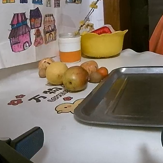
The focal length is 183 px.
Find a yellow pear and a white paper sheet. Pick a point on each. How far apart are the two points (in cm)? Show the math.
Yellow pear: pixel (56, 72), depth ≈ 39.8 cm
White paper sheet: pixel (76, 136), depth ≈ 22.2 cm
Difference across the image ≈ 11.4 cm
Depth difference = 39.8 - 22.2 = 17.6 cm
Straight-line distance = sqrt(difference across the image^2 + depth difference^2) = sqrt(11.4^2 + 17.6^2) = 21.0 cm
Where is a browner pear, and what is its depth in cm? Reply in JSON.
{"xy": [75, 78], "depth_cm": 35.3}
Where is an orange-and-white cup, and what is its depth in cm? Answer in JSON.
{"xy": [70, 50], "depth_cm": 61.6}
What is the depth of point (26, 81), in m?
0.446
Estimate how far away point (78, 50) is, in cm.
63.3
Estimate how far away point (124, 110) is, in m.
0.286
